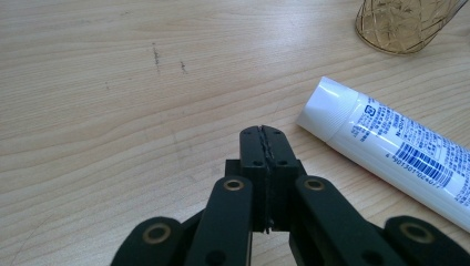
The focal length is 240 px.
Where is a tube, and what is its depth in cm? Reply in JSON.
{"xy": [410, 156], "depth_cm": 13.6}
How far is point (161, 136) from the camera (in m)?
0.172
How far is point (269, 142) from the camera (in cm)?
9.5
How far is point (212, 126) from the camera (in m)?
0.177
